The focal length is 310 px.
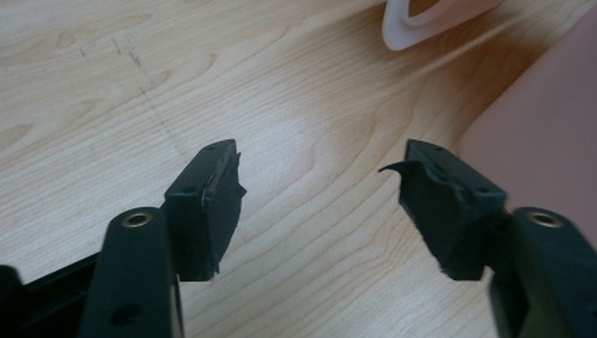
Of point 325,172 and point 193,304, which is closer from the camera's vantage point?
point 193,304

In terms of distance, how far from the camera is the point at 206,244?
7.7 centimetres

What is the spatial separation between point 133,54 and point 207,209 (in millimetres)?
175

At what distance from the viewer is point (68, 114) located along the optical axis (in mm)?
175

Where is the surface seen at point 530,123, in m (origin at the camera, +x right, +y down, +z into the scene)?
(0.114, -0.022, 0.148)

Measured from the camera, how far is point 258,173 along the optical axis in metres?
0.176

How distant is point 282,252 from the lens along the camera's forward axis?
0.158 m

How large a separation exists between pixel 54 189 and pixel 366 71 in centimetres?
20.6

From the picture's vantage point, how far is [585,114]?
0.127m

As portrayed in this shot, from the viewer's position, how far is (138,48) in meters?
0.203

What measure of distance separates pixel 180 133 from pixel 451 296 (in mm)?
175

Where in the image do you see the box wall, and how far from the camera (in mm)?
[542, 148], 147 mm

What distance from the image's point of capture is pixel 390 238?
169 mm

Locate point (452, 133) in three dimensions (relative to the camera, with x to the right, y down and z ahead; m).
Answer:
(0.108, -0.024, 0.210)

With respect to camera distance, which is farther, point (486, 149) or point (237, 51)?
point (237, 51)

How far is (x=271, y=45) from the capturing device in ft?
0.727

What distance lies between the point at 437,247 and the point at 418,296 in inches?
3.46

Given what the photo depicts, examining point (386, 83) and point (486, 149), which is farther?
point (386, 83)
